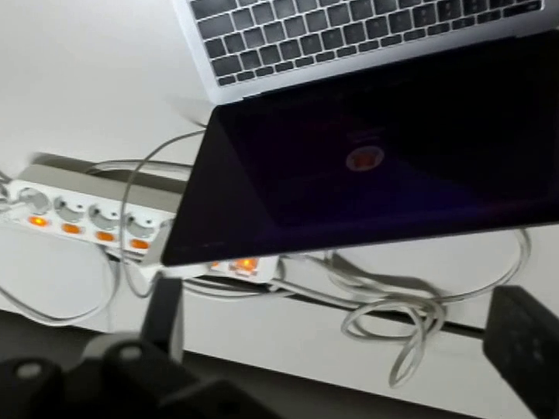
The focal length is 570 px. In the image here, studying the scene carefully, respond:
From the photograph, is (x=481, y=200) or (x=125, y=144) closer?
(x=481, y=200)

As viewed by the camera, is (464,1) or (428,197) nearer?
(428,197)

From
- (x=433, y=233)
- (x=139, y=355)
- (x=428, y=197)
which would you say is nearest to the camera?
(x=139, y=355)

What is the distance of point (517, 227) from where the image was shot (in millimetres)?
350

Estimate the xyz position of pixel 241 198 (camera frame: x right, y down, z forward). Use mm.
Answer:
(-30, -8, 446)

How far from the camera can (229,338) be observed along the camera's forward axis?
79.6 cm

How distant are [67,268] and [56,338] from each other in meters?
0.176

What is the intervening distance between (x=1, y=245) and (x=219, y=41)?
1.466 ft

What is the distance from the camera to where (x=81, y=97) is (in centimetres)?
59.0

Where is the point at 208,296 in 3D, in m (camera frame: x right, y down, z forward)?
(-0.091, 0.112, 0.721)

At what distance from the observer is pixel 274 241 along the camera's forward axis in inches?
15.70

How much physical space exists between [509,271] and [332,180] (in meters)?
0.315

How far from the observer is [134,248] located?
0.647m

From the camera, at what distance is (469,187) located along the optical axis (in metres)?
0.382

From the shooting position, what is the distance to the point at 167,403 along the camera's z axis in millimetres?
90

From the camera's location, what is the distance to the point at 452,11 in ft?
1.590

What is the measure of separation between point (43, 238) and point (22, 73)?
0.770ft

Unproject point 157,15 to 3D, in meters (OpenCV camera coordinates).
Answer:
(-0.113, -0.178, 0.525)

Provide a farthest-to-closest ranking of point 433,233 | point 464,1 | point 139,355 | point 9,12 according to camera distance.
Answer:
point 9,12 > point 464,1 > point 433,233 > point 139,355

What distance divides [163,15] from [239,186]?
7.37 inches

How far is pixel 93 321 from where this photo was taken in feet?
2.695

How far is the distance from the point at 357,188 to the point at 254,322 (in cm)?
40.1
